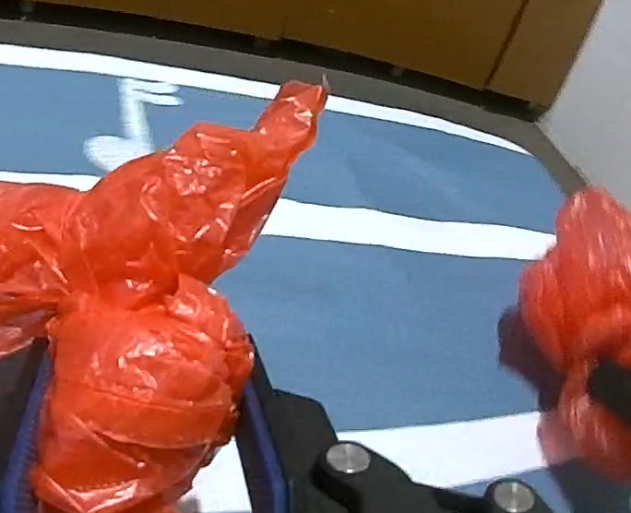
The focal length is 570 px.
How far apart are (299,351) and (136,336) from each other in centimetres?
13.8

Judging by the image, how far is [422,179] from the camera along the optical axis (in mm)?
361

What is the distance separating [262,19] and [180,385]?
161.9 cm

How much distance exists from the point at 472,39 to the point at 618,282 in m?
1.765

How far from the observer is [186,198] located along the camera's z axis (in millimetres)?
104

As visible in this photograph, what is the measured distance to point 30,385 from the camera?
0.275 feet

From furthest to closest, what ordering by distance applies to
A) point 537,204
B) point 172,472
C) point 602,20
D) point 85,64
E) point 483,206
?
point 602,20 → point 537,204 → point 483,206 → point 85,64 → point 172,472

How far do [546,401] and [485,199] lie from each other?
0.160 meters

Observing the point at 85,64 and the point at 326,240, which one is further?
the point at 85,64

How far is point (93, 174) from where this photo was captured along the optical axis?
25.0 centimetres

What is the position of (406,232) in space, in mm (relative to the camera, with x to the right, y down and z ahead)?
(50, -12, 310)

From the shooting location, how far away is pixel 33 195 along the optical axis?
4.24 inches

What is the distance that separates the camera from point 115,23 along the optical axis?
1.453 m

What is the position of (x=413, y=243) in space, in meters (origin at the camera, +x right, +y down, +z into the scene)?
(0.054, -0.007, 0.306)

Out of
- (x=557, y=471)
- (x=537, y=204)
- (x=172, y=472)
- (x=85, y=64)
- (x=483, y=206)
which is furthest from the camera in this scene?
(x=537, y=204)

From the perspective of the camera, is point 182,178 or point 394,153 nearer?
point 182,178

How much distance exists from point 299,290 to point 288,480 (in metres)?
0.170

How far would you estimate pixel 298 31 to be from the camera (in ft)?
5.265

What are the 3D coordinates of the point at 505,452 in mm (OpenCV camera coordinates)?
(87, 83, 226)

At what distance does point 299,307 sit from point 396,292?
0.056 meters

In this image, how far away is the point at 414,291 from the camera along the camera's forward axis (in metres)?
0.277

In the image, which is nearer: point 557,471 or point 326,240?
point 557,471

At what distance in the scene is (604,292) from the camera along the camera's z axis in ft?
0.737
